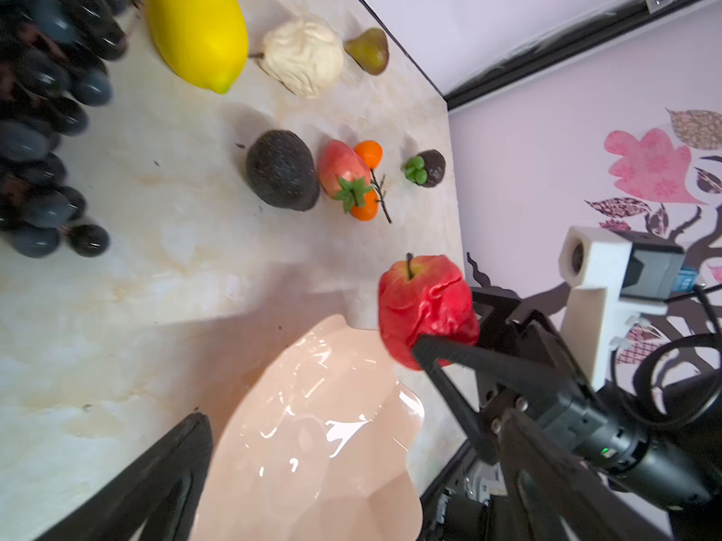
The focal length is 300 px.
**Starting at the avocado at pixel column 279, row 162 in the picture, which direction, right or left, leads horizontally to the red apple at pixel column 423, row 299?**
right

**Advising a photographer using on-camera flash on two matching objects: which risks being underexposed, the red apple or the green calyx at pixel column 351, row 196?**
the green calyx

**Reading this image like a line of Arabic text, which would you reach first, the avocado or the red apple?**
the red apple

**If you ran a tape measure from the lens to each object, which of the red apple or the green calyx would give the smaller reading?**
the red apple

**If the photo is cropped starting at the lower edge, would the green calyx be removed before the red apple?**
no

